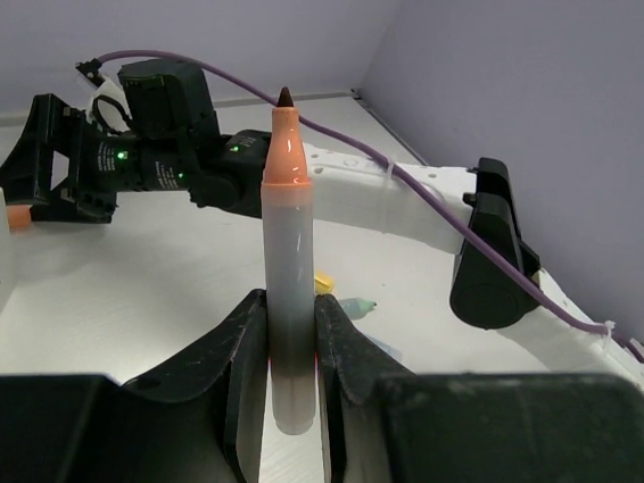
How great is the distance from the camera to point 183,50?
0.690 m

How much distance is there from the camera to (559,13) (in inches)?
27.99

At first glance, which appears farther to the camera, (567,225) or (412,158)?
(412,158)

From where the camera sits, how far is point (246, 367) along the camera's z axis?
0.083 m

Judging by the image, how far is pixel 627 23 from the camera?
0.654 metres

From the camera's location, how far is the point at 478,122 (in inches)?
33.57

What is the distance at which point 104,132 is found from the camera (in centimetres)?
44.0

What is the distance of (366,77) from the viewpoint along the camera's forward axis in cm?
102.1

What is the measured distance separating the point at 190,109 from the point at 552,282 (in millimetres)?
352

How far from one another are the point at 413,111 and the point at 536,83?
254 mm

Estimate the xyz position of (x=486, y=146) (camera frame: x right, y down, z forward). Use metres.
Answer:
(0.311, -0.181, 0.853)

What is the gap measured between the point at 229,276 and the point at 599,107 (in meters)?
0.622

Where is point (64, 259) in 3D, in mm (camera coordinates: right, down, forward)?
(-275, 19, 465)

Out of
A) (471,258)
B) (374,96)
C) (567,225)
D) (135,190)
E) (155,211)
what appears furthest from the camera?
(374,96)

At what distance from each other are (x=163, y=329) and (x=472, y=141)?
2.227 feet

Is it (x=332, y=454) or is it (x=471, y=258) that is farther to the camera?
(x=471, y=258)

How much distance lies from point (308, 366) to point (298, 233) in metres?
0.044

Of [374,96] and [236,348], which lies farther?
[374,96]

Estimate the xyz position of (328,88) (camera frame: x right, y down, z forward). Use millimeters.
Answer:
(13, -332, 971)

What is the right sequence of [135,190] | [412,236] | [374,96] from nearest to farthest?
1. [412,236]
2. [135,190]
3. [374,96]

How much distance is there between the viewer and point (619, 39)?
66.5cm

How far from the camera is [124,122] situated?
0.453m

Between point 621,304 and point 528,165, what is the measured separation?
280mm
